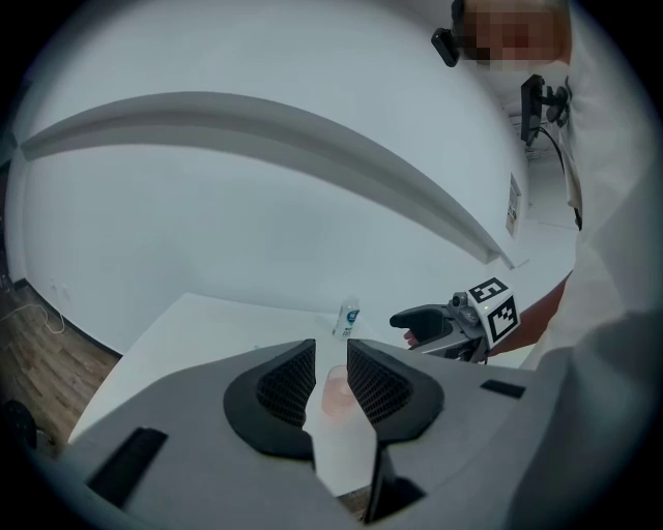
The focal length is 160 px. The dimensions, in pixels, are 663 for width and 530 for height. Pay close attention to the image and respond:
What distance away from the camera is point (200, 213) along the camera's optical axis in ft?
1.602

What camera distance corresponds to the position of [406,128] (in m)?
0.482

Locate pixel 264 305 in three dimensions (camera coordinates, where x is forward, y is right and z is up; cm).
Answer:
(64.8, -30.1, -18.1)

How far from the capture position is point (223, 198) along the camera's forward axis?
1.652 ft

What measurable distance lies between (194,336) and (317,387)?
0.363 meters

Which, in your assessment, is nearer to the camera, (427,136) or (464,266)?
(427,136)

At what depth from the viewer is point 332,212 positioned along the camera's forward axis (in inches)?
25.29

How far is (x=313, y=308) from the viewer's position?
72.2 cm

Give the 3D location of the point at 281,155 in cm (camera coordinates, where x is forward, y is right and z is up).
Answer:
(52.8, -20.3, 43.4)

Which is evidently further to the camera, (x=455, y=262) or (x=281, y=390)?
(x=455, y=262)

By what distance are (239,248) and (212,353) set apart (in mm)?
393

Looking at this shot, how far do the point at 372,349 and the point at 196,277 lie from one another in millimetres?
748

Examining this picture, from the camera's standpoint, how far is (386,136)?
0.467m

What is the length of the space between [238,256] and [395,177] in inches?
31.35

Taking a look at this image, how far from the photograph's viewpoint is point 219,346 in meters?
0.342

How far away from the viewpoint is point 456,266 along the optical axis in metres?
0.987

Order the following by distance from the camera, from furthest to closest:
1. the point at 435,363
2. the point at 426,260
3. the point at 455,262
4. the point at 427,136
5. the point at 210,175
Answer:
the point at 455,262, the point at 426,260, the point at 427,136, the point at 210,175, the point at 435,363

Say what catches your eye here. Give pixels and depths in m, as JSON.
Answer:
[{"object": "cup", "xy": [334, 392], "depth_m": 0.248}]
